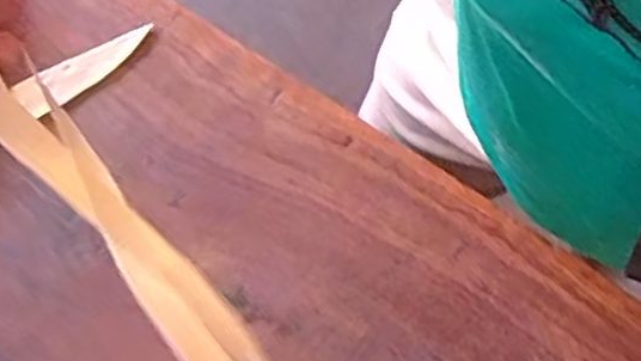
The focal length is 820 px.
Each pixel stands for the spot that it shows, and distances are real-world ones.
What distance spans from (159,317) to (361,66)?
35.66 inches

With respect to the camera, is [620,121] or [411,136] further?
[411,136]

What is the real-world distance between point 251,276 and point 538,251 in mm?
179

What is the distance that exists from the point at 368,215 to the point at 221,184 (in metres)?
0.096

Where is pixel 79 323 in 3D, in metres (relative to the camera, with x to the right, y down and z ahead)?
(-0.137, 0.081, 0.492)

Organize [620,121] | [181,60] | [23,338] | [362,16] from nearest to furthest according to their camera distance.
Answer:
[620,121], [23,338], [181,60], [362,16]

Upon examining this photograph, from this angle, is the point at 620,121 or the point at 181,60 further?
the point at 181,60

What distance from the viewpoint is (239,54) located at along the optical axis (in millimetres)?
567

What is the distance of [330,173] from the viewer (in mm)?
530

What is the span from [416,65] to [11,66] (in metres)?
0.272

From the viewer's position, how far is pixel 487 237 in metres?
0.511

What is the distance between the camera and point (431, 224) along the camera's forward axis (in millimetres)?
514

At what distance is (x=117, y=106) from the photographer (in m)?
0.555

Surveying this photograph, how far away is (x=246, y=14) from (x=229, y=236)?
34.80 inches

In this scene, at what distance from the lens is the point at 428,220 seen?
51.5 centimetres

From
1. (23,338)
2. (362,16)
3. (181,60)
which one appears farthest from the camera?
(362,16)

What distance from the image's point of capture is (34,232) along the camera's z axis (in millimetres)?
520

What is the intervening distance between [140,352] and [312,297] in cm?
10.2

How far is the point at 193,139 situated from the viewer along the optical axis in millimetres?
544

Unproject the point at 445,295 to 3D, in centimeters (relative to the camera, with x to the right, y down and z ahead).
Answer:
(7.6, 6.9, 49.7)

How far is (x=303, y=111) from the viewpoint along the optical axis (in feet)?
1.809

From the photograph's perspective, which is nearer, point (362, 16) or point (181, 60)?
point (181, 60)

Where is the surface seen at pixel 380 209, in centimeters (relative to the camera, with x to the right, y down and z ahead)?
(3.8, 1.8, 51.9)
